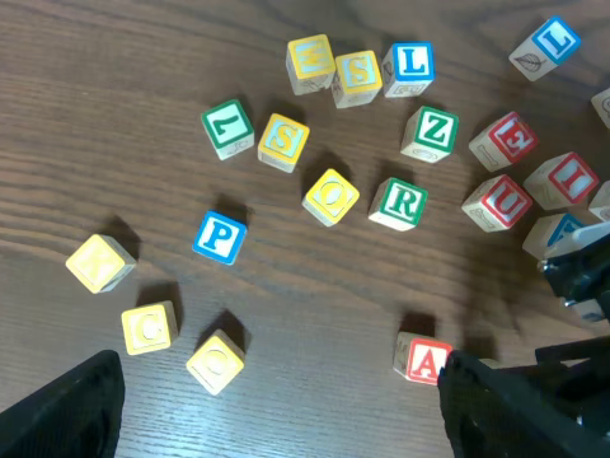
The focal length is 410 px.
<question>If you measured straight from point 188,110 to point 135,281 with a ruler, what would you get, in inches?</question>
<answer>5.5</answer>
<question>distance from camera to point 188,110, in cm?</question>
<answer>32.4</answer>
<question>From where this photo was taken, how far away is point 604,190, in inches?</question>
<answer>13.7</answer>
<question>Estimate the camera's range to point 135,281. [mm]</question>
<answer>307</answer>
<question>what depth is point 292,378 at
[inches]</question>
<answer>12.4</answer>
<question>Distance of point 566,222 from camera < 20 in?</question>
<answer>yes</answer>
